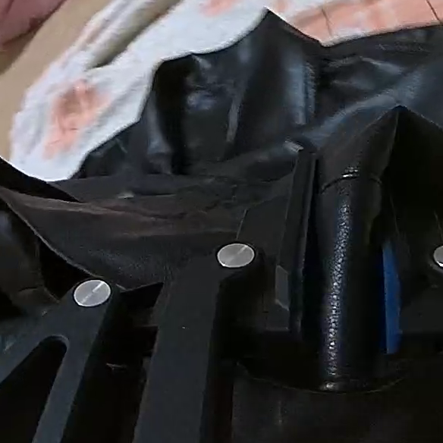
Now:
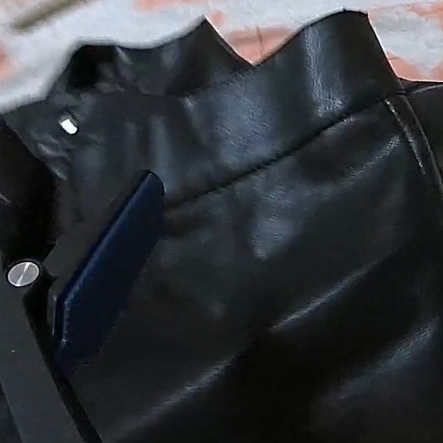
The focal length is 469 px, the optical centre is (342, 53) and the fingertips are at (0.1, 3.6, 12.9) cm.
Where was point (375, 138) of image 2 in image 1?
[434, 93]
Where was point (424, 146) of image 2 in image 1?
out of view
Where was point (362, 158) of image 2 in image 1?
[427, 114]
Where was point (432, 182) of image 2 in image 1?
out of view
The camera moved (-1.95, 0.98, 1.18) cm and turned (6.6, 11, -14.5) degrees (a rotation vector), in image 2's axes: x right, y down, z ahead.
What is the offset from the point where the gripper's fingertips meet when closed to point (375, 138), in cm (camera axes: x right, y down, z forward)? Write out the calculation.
In image 1: (434, 93)
Lens distortion: small
Without the rotation = (434, 93) rotated by (-6.6, -11, 14.5) degrees = (325, 157)
Disparity in x = 325 - 375 = -50 px
Pixels from centre = 325 - 342 = -17 px
Depth = (focal length * move right - pixels from centre * move ahead) / disparity = (469 * (-1.95) - (-17) * 1.18) / (-50) = (-914.55 - (-20.06)) / (-50) = -894.49 / (-50) = 17.9 cm
Right of the camera = (x - centre x) * depth / focal length = (375 - 342) * 17.9 / 469 = 1.3 cm
Down from the camera = (y - centre y) * depth / focal length = (138 - 53) * 17.9 / 469 = 3.2 cm
From the fingertips = (right, down, depth) - fingertips = (1.3, 3.2, 17.9) - (0.1, 3.6, 12.9) = (1.2, -0.4, 5.0) cm
Would the fingertips close on that exact spot? no
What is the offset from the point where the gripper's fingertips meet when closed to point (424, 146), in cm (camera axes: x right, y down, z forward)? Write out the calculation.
In image 1: out of view, so can't triangulate
Estimated depth ~ 17.6 cm
Right of the camera = (x - centre x) * depth / focal length = (424 - 342) * 17.6 / 469 = 3.1 cm
Down from the camera = (y - centre y) * depth / focal length = (146 - 53) * 17.6 / 469 = 3.5 cm
From the fingertips = (right, down, depth) - fingertips = (3.1, 3.5, 17.6) - (0.1, 3.6, 12.9) = (3.0, -0.1, 4.7) cm
Would the fingertips close on that exact spot? no
